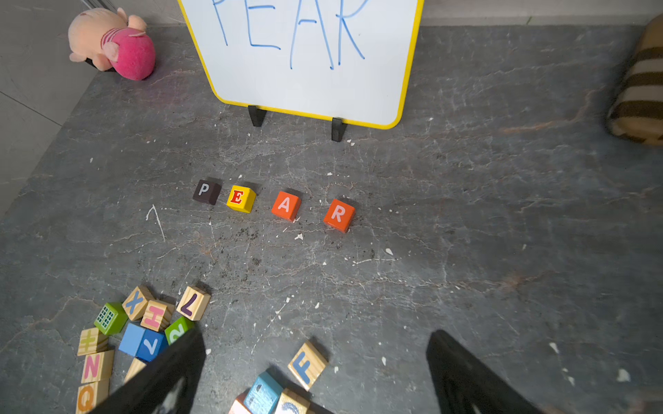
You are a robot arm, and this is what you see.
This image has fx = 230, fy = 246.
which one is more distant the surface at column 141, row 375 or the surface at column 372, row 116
Between the surface at column 372, row 116 and the surface at column 141, row 375, the one that lies farther from the camera is the surface at column 372, row 116.
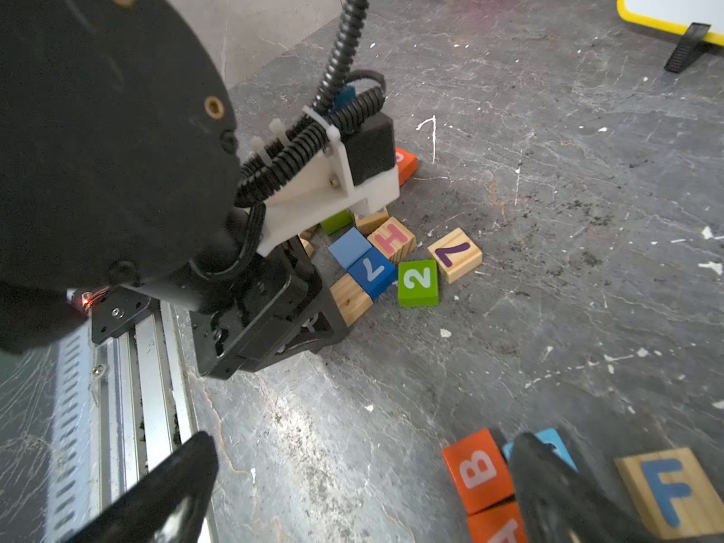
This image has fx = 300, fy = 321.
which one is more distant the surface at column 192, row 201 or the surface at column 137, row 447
Between the surface at column 137, row 447 and the surface at column 192, row 201, the one that lies farther from the camera is the surface at column 137, row 447.
